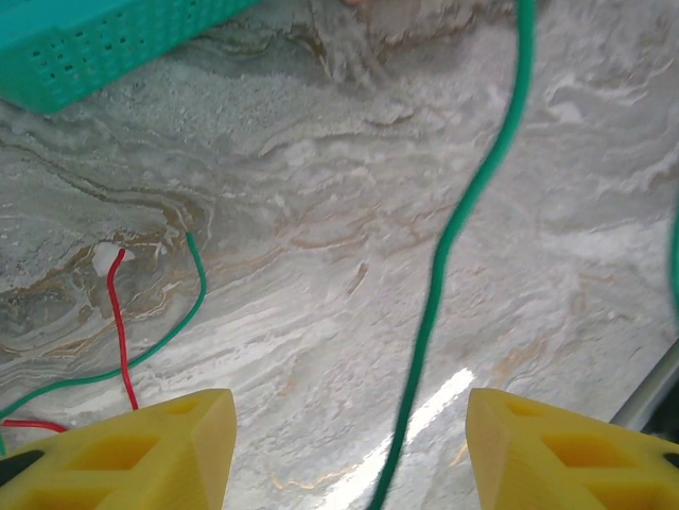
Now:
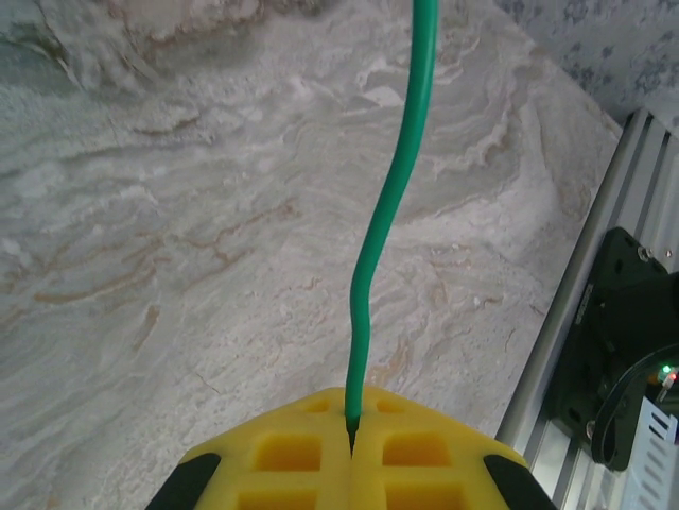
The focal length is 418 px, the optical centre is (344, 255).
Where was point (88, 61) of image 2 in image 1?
[339, 58]
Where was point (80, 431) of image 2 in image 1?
[310, 341]
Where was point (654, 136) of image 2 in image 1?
out of view
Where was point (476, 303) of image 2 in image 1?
[611, 316]
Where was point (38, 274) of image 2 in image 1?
[294, 224]
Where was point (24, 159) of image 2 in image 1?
[292, 135]
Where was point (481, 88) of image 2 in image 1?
[662, 113]
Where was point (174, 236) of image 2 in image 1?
[384, 212]
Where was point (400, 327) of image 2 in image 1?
[541, 322]
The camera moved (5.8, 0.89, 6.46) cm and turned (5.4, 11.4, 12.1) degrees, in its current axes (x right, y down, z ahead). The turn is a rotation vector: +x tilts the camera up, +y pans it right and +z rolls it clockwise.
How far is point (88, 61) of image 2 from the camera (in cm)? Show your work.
Match in image 1: (339, 58)
Lens distortion: small
Corrected for the turn = (339, 58) rotated by (-5.4, -11.4, -12.1) degrees = (220, 113)
Shift in x = 220 - 88 = 132 px
Pixels from centre = 220 - 344 = -124 px
Depth = (focal length * move right - pixels from centre * move ahead) / shift = (418 * 5.8 - (-124) * 6.46) / 132 = (2424.4 - (-801.04)) / 132 = 3225.44 / 132 = 24.4 cm
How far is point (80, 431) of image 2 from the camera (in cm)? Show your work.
Match in image 1: (310, 341)
Lens distortion: small
Corrected for the turn = (310, 341) rotated by (-5.4, -11.4, -12.1) degrees = (247, 401)
Shift in x = 247 - 80 = 167 px
Pixels from centre = 247 - 344 = -97 px
Depth = (focal length * move right - pixels from centre * move ahead) / shift = (418 * 5.8 - (-97) * 6.46) / 167 = (2424.4 - (-626.62)) / 167 = 3051.02 / 167 = 18.3 cm
